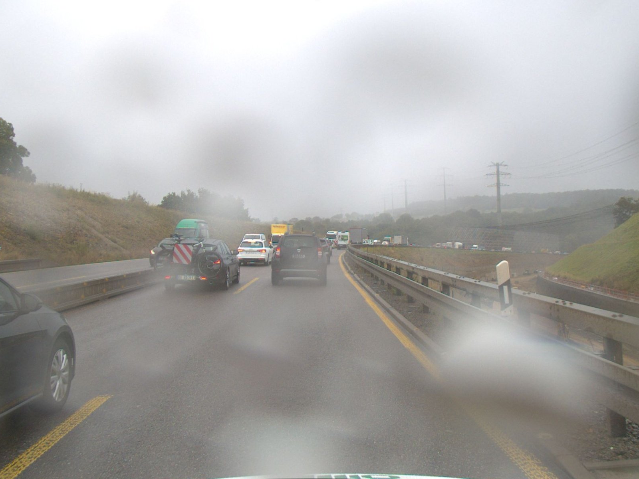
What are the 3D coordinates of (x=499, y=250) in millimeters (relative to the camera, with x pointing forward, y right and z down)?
(6746, 1883, 114)

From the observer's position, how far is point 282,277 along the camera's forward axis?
790 inches

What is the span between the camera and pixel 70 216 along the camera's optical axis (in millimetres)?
60215

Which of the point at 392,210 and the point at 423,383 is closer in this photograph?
the point at 423,383

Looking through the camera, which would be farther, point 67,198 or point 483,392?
point 67,198

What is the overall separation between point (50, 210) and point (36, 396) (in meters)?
56.2

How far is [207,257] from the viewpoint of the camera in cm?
1704

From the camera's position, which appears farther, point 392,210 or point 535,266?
point 392,210

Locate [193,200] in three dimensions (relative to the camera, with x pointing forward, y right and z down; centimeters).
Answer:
(1693, -332, -98)

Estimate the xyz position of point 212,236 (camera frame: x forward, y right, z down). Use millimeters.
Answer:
(17004, -2837, -62)

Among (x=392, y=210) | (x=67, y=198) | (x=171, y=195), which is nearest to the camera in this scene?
(x=171, y=195)

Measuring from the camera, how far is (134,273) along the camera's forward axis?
54.5 ft

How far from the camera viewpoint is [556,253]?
6605 mm

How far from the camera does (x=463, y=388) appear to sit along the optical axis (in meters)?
6.65

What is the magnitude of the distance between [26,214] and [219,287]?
39740 millimetres

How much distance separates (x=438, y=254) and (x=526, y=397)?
5.31 feet

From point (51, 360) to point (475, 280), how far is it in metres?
4.15

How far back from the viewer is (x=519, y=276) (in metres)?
6.69

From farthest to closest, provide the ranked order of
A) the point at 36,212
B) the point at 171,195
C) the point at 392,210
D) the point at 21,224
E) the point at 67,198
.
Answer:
1. the point at 67,198
2. the point at 36,212
3. the point at 21,224
4. the point at 392,210
5. the point at 171,195

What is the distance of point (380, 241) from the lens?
31512 mm

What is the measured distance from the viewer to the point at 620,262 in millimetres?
6498

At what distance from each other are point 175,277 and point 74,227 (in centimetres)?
4401

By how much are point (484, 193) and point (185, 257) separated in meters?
11.5
